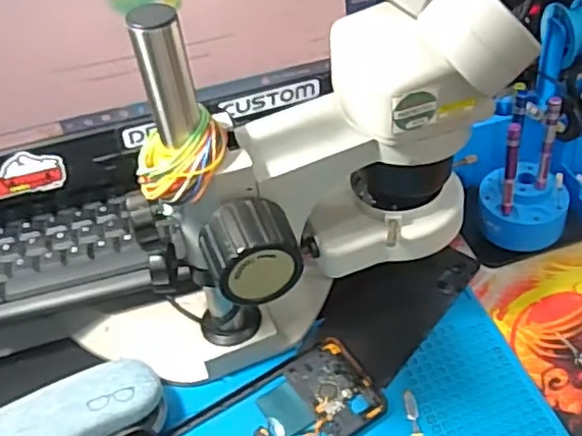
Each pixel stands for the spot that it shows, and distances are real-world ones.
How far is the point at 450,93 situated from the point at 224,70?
0.194 metres

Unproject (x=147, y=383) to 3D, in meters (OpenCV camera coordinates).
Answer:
(-0.094, 0.110, 0.447)

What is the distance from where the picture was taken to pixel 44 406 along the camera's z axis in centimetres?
43.7

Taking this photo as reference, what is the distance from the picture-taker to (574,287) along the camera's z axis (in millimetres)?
519

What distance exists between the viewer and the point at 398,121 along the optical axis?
363mm

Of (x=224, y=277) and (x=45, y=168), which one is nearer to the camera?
(x=224, y=277)

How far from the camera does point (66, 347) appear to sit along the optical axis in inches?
20.89

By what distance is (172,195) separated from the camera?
368 millimetres

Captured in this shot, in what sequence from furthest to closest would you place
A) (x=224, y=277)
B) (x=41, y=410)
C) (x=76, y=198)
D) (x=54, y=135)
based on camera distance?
1. (x=76, y=198)
2. (x=54, y=135)
3. (x=41, y=410)
4. (x=224, y=277)

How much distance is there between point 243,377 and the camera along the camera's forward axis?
0.487 meters

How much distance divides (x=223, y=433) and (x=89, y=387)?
94 mm

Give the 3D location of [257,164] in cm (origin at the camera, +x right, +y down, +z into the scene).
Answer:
(-1.9, -3.1, 38.7)

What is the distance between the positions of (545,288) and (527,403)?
0.112 m

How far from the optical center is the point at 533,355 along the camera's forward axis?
476 millimetres

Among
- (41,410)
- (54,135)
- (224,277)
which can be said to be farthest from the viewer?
(54,135)

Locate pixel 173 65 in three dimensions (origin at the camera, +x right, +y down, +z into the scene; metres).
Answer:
(-0.058, -0.077, 0.343)

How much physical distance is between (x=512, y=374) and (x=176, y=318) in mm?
252

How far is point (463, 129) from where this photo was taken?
389 mm

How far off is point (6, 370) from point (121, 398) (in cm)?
13.5

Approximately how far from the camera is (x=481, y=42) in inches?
13.09

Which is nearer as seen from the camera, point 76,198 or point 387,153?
point 387,153

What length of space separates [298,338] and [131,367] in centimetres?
12.0

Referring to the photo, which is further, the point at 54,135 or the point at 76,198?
the point at 76,198
